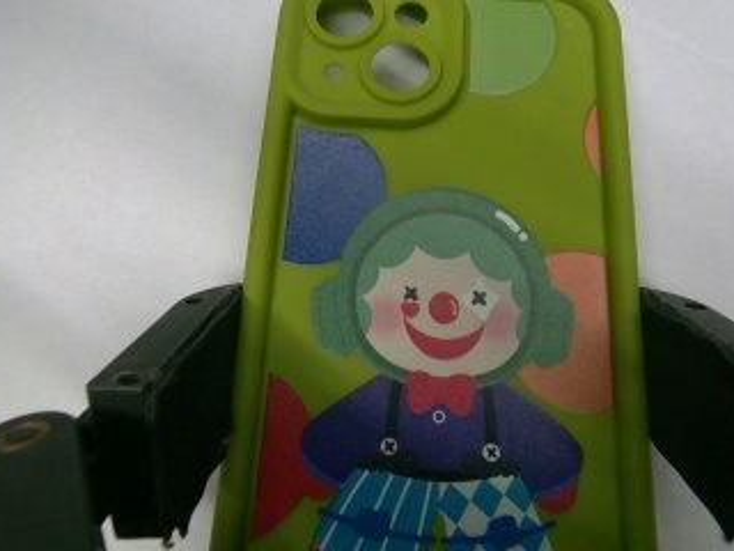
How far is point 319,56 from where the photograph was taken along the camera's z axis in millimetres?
95

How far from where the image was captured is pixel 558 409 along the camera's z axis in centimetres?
7.7

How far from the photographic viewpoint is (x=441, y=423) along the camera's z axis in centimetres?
7.7

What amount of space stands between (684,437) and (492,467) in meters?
0.03

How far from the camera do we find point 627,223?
0.08 metres

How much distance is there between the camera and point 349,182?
8.9 cm

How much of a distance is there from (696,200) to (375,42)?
0.08 meters

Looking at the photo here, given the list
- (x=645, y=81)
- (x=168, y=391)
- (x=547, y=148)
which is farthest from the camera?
(x=645, y=81)

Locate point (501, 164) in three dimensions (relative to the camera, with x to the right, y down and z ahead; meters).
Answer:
(0.024, -0.020, 0.088)

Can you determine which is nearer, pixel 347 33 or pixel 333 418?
pixel 333 418

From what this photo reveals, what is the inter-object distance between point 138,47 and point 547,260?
112 mm

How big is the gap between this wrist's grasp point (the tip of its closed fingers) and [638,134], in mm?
63

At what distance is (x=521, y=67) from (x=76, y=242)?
4.01 inches

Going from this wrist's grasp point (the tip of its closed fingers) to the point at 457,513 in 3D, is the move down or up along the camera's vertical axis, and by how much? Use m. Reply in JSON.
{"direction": "down", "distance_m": 0.029}

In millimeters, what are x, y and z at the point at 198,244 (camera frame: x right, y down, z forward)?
(-37, -7, 112)

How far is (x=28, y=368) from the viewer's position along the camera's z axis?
0.11 meters

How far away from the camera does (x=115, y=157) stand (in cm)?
11.9

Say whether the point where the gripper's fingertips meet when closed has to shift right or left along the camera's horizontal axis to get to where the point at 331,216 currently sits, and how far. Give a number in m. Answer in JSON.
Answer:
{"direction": "left", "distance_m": 0.019}

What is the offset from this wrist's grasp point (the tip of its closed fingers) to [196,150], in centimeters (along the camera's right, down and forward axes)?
(-5.3, -3.6, 0.6)

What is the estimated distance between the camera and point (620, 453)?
0.245 ft

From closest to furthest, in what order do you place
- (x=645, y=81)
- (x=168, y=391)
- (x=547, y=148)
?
1. (x=168, y=391)
2. (x=547, y=148)
3. (x=645, y=81)

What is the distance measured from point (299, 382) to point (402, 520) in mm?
26

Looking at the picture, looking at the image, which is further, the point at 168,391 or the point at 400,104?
the point at 400,104

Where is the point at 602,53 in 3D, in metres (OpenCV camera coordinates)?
(0.045, -0.042, 0.092)

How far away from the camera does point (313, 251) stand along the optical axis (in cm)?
8.6

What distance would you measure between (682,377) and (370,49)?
7.8cm

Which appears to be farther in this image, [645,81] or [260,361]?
[645,81]
